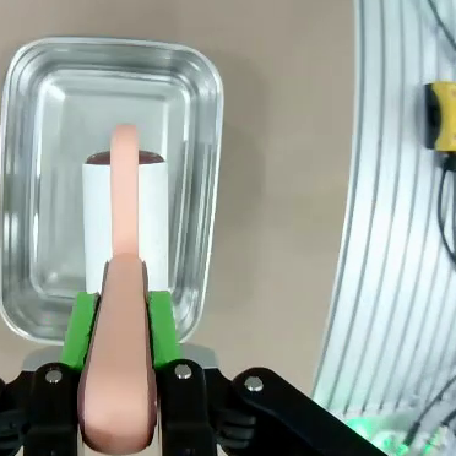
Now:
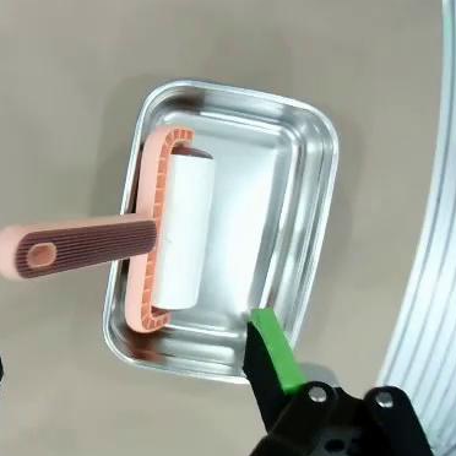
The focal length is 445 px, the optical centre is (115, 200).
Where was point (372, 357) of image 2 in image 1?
[311, 314]
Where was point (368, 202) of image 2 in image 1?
[281, 147]
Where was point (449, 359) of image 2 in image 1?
[415, 310]
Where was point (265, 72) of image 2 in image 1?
[149, 24]
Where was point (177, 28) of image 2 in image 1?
out of view
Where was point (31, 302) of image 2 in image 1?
out of view
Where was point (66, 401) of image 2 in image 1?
out of view
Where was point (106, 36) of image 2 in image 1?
out of view
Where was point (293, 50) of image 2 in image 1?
out of view
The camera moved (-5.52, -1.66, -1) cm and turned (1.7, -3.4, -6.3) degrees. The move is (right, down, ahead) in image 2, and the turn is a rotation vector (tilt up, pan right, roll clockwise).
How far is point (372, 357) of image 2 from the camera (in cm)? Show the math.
Match in image 1: (311, 314)
Lens distortion: too large to triangulate
Depth ~ 31.6 cm
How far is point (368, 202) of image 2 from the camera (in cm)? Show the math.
Match in image 1: (281, 147)
Lens distortion: too large to triangulate
Depth ~ 30.6 cm
